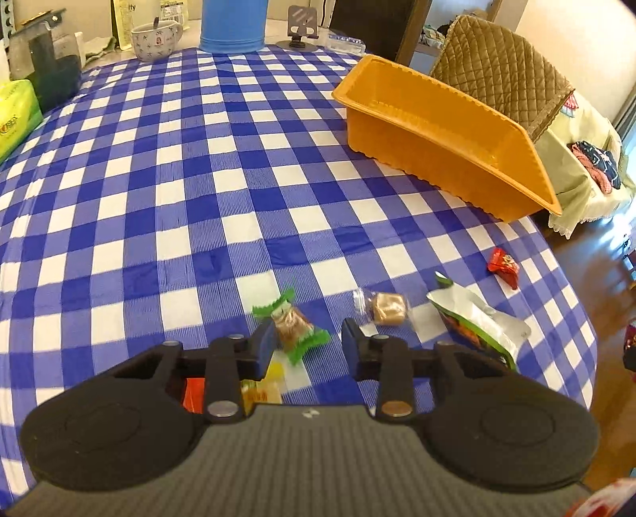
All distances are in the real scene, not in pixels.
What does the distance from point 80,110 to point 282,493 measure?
18.71 inches

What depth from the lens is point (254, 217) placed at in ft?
0.77

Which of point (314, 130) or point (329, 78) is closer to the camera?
point (314, 130)

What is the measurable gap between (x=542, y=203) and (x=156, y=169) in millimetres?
384

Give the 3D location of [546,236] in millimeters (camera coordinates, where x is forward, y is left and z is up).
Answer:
(1470, -1534, 96)

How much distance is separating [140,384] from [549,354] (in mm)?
319

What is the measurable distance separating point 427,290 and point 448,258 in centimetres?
4.6

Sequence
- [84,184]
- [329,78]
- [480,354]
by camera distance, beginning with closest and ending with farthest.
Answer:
[480,354] → [84,184] → [329,78]

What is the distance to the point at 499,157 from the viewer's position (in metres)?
0.38

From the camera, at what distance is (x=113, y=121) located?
285 mm

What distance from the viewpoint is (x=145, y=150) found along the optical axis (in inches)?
10.27

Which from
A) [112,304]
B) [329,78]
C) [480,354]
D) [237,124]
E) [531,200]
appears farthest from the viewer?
[329,78]

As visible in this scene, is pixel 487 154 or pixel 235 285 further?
pixel 487 154

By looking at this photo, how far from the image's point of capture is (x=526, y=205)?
0.26 meters

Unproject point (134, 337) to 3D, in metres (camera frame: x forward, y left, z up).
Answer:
(0.162, 0.114, -0.056)

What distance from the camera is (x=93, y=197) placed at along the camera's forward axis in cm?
21.7

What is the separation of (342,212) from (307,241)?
0.149 feet

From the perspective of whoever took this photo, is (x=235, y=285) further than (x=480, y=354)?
Yes

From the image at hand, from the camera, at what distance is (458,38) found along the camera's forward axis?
65.9 centimetres

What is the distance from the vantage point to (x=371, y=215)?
0.847 ft

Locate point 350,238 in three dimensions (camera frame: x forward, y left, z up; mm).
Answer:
(239, -33, 10)

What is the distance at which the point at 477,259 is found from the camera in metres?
0.25

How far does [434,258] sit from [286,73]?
0.36 meters
